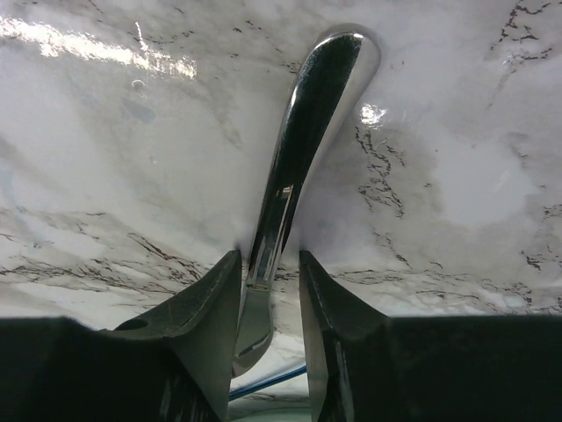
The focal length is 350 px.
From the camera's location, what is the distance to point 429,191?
0.12 metres

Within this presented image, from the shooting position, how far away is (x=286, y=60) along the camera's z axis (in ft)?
0.31

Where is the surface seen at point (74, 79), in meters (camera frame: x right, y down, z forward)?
(-0.063, -0.040, 0.102)

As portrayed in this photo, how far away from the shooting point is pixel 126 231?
14.6 cm

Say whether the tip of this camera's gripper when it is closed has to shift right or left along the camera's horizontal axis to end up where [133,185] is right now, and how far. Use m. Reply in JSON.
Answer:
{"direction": "left", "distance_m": 0.050}

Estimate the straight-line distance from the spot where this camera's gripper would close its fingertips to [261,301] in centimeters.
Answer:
3.3

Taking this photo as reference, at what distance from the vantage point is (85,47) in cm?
9.6

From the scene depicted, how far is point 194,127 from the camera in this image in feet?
0.36

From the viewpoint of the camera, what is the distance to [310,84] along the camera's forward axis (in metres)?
0.10

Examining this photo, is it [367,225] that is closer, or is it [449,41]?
[449,41]

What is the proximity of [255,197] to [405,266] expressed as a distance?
0.240 feet

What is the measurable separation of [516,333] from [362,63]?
0.08m

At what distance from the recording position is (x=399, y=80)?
97mm

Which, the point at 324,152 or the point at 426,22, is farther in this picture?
the point at 324,152

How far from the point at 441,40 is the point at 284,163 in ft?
0.18

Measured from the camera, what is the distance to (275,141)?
0.11 m

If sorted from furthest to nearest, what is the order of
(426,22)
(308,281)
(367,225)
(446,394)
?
(367,225), (308,281), (426,22), (446,394)

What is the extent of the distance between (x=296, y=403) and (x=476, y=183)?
22.4 centimetres

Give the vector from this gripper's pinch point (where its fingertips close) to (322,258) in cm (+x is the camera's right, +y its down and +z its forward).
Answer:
(2.3, 0.0, 0.1)

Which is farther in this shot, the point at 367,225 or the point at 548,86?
the point at 367,225

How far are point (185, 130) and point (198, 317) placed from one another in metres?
0.06

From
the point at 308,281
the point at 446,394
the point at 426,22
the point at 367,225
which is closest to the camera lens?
the point at 446,394

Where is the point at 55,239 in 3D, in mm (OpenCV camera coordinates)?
(-102, 12, 153)

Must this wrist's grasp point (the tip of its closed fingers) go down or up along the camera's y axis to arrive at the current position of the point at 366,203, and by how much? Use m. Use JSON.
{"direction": "up", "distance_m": 0.023}

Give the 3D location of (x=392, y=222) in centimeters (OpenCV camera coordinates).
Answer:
(4.2, 0.4, 13.3)

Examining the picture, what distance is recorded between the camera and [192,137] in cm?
11.3

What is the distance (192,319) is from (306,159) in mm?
62
